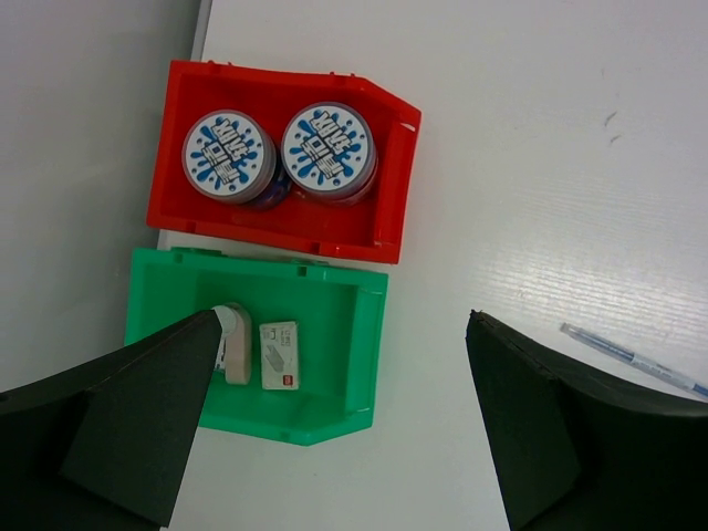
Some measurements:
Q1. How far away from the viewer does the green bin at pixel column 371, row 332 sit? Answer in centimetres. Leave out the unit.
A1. 32.3

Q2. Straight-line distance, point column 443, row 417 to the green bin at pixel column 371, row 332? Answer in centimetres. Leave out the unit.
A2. 10.1

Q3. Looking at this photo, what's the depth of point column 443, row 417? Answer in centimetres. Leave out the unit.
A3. 35.4

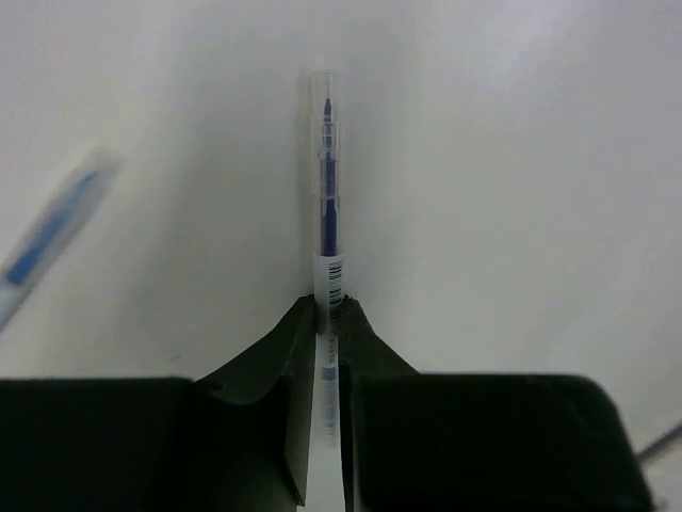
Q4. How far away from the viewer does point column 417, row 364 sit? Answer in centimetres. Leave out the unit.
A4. 17.1

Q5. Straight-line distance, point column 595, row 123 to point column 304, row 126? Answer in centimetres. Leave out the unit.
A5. 8.8

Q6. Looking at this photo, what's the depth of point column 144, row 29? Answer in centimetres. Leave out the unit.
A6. 10.3

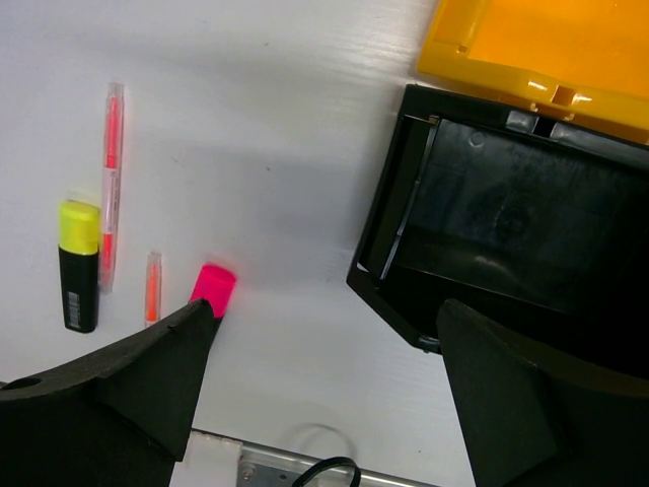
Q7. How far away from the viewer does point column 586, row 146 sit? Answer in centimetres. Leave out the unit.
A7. 16.0

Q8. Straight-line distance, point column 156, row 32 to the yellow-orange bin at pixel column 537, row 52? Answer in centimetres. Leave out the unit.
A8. 22.0

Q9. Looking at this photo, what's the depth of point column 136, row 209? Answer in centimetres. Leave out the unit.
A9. 27.9

